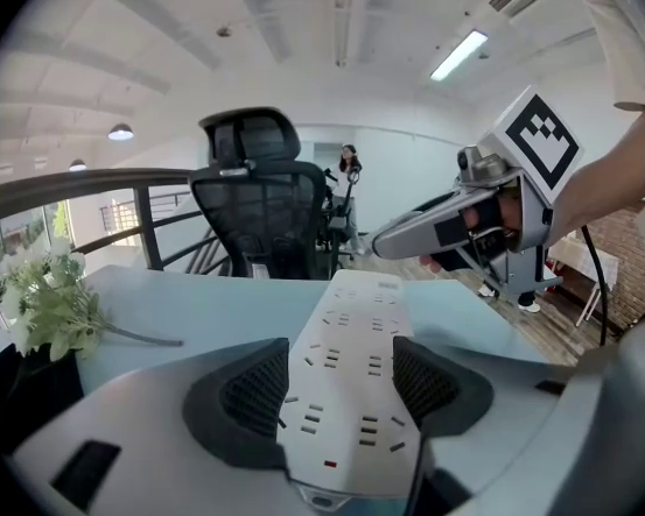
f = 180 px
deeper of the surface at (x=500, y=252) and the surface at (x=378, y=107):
the surface at (x=378, y=107)
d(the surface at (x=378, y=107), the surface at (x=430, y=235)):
3.9 meters
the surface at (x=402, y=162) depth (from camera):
3.0 meters
